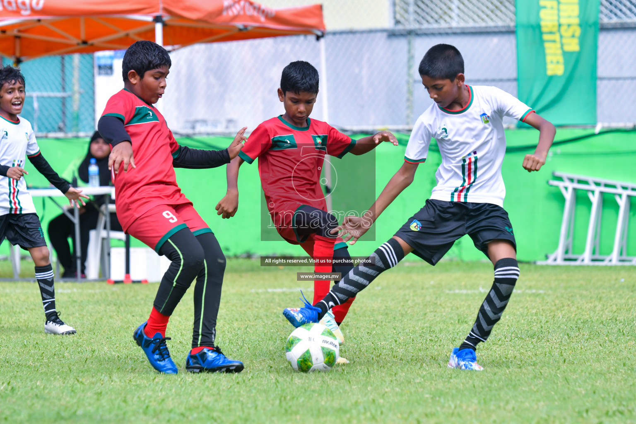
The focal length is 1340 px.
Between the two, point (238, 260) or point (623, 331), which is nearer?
point (623, 331)

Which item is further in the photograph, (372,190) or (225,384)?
(372,190)

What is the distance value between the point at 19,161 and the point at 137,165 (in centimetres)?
363

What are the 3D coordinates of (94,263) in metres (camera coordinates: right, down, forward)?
(-2.61, 0.61, 15.67)

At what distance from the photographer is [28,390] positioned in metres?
5.82

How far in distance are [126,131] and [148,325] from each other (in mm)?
965

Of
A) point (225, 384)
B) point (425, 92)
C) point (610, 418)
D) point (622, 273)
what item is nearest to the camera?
point (610, 418)

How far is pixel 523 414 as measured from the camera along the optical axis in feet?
16.2

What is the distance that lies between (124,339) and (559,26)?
1037 cm

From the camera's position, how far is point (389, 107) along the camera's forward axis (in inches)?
878

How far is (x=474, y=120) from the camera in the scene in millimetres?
7148

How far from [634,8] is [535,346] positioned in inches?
541

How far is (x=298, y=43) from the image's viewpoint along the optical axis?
23578 mm

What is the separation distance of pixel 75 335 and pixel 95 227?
690 cm

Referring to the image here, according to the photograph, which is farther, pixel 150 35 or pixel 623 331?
pixel 150 35

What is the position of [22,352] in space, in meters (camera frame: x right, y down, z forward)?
(-1.70, 0.81, 7.73)

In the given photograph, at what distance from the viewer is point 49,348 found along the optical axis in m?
8.05

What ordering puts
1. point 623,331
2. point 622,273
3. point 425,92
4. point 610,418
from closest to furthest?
point 610,418, point 623,331, point 622,273, point 425,92

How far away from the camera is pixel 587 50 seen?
1741 cm

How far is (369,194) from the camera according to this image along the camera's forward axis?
18453mm

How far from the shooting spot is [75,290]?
1366 cm

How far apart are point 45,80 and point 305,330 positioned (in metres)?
18.1

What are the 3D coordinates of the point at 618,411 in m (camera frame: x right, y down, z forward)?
(1.12, 0.74, 4.98)
